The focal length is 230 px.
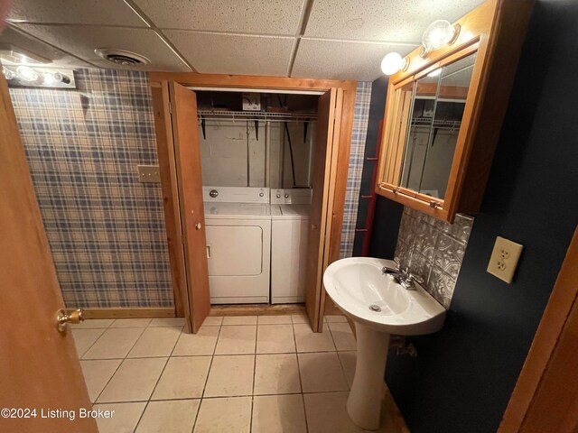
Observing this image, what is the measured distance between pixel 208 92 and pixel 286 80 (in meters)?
1.10

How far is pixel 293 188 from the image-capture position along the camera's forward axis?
8.28 feet

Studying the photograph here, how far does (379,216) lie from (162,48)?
5.65 feet

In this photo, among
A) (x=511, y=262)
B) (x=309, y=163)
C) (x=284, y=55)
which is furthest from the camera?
(x=309, y=163)

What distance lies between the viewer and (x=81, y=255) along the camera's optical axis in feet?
6.51

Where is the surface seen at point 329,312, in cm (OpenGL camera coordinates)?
(39, -94, -226)

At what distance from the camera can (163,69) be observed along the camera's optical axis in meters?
1.55

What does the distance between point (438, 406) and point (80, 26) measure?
2.36m

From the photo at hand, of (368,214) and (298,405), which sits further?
(368,214)

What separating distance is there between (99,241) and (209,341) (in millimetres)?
1251

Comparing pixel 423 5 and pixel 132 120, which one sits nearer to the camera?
pixel 423 5

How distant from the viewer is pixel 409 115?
1.20 m

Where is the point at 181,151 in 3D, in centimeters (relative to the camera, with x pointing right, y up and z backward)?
(-73, 45, -159)

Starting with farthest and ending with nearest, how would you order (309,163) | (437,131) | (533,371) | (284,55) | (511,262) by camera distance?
1. (309,163)
2. (284,55)
3. (437,131)
4. (511,262)
5. (533,371)

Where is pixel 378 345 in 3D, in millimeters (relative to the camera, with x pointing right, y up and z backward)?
(475, -680, -1223)

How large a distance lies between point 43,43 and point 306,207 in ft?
6.89

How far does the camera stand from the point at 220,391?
1.52 m

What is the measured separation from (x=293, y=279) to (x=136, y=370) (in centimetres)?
140

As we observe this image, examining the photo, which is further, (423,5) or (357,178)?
(357,178)

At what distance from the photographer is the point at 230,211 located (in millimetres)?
2188

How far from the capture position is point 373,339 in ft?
3.99

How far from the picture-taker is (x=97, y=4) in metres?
0.86

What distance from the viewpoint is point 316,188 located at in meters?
1.88
